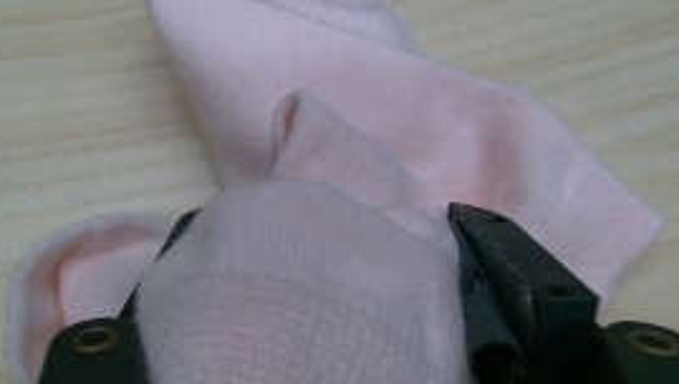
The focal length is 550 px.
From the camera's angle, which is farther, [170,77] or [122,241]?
[170,77]

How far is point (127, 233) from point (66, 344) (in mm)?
34

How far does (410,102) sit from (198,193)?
1.88 inches

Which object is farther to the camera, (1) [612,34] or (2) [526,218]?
(1) [612,34]

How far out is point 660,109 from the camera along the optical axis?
0.139 m

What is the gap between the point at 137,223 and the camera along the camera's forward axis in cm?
9.7

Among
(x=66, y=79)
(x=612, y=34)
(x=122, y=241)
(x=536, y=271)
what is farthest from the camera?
(x=612, y=34)

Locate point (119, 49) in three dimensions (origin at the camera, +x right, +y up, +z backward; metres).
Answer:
(-0.054, 0.035, -0.132)

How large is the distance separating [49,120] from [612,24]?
142 mm

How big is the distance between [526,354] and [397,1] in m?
0.103

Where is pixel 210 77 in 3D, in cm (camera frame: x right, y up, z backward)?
(-2.4, 2.1, -10.0)

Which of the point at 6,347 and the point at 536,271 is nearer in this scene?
the point at 536,271

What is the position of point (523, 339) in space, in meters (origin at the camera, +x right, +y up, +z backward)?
(0.023, -0.019, -0.071)

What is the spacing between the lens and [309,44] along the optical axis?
104 mm

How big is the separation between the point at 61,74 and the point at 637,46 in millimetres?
143

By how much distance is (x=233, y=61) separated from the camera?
0.101 m

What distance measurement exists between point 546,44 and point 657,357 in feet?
0.320

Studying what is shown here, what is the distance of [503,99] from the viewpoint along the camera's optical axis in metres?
0.109

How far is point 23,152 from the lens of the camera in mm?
119

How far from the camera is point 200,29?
0.328ft

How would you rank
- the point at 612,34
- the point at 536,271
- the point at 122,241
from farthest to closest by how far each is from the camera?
the point at 612,34, the point at 122,241, the point at 536,271

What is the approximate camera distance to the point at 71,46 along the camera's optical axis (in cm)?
13.1

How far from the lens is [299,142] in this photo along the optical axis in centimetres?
9.5
